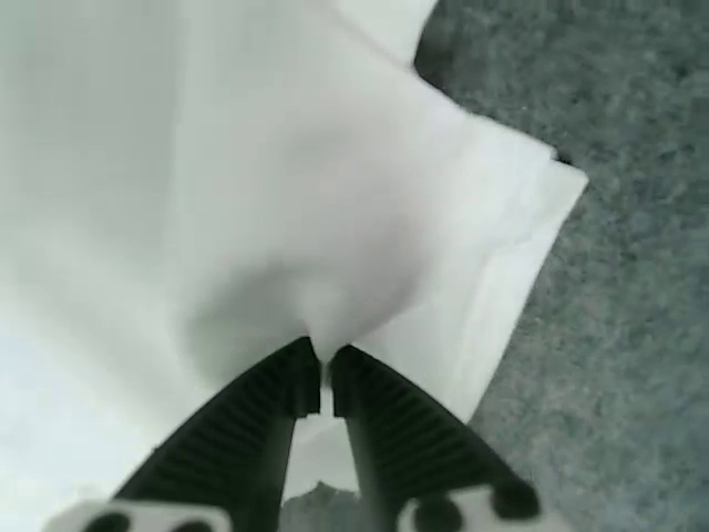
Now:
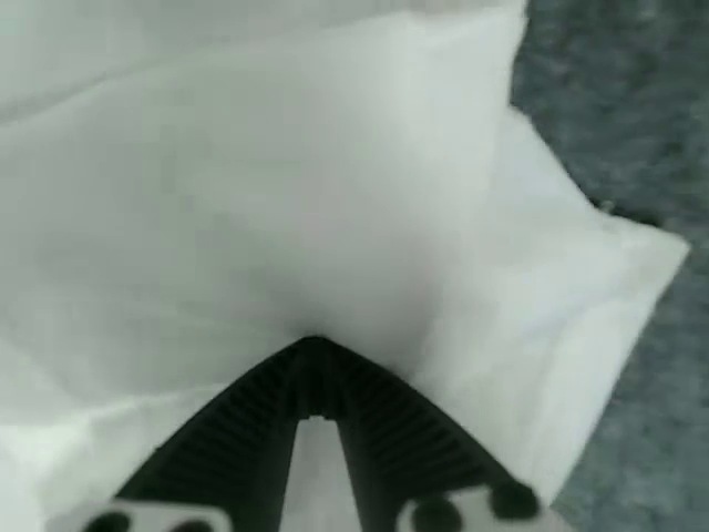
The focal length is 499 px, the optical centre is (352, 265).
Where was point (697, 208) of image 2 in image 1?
[604, 150]
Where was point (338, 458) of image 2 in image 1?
hidden
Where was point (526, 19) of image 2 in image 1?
out of view
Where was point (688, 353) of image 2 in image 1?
[597, 278]
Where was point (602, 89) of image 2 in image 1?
[523, 41]
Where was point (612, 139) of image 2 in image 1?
[531, 86]
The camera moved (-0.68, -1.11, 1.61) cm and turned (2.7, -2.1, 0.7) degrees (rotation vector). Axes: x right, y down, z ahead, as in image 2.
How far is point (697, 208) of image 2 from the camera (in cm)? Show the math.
In image 1: (604, 150)
Lens distortion: small
Corrected for the turn = (604, 150) rotated by (-2.7, 2.1, -0.7) degrees = (623, 169)
Parallax in x = 623 - 697 = -74 px
Pixels from centre = 623 - 352 = 271 px
Depth = (focal length * move right - pixels from centre * move ahead) / parallax = (499 * (-0.68) - 271 * 1.61) / (-74) = (-339.32 - 436.31) / (-74) = -775.63 / (-74) = 10.5 cm
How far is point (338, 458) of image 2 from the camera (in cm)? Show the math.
In image 1: hidden, so can't triangulate
Depth ~ 16.1 cm
